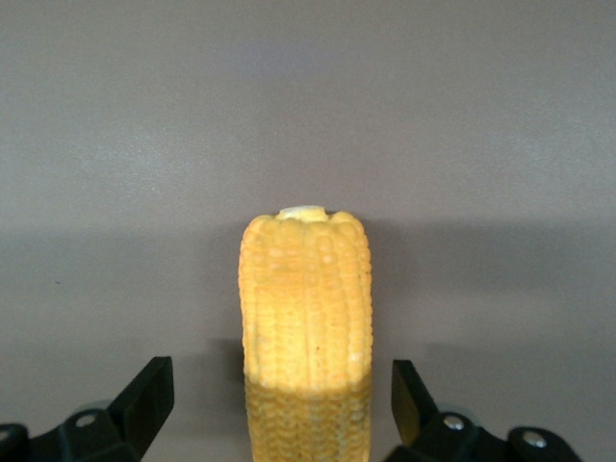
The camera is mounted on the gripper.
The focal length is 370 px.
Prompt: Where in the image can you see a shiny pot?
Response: I can't see the shiny pot here.

Prompt: If you stretched a string from the corn at (306, 319) straight to the point at (9, 203), how long would it be? Round it.
Response: My estimate is 6 inches.

Prompt: distance from the point at (582, 112) to the point at (152, 240)? Round it.
Response: Looks like 8 inches.

